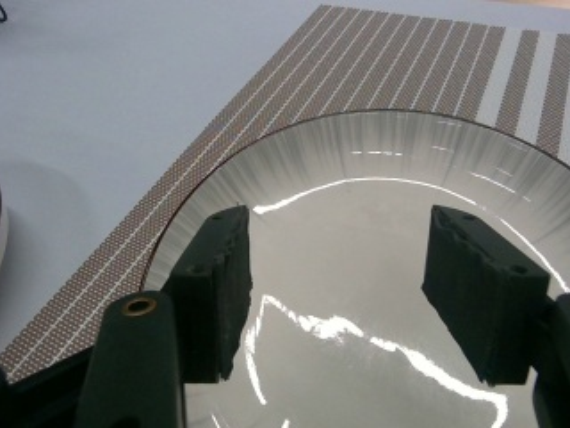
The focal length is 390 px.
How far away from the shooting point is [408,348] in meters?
0.14

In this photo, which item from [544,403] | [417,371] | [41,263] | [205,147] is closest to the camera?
[544,403]

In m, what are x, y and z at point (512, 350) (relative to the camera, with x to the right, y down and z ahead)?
(0.042, 0.025, 0.070)

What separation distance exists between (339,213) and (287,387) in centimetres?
8.0

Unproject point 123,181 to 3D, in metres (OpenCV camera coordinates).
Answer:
(-0.093, -0.019, 0.228)

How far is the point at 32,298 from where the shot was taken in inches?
7.37

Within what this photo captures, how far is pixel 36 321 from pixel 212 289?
150 mm

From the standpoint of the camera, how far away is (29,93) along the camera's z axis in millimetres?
303

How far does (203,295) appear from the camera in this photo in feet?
0.23

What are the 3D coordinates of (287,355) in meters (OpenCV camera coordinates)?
(0.001, 0.054, 0.147)

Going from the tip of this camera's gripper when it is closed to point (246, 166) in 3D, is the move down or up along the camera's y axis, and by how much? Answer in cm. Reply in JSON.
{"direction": "up", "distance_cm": 2.8}

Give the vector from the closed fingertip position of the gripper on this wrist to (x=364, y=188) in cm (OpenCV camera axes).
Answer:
(2.4, -1.9, 7.6)

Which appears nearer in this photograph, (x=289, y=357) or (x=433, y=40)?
(x=289, y=357)

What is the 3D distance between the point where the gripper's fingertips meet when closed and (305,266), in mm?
60

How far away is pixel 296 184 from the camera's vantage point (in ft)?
0.62

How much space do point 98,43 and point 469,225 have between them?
358 millimetres

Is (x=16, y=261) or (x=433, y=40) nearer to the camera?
(x=16, y=261)

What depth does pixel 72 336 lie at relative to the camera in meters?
0.17

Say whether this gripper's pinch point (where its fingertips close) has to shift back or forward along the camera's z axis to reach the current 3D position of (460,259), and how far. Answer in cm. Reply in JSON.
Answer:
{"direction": "back", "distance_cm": 3.0}

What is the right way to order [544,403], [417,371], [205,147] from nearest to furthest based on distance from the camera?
[544,403]
[417,371]
[205,147]

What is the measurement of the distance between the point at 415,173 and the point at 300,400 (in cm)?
11.4

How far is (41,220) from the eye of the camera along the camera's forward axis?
8.59 inches

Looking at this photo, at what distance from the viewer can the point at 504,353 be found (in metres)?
0.07

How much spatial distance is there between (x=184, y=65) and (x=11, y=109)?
0.424 ft

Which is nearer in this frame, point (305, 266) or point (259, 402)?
point (259, 402)

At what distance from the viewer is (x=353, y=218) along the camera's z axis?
18.0 centimetres
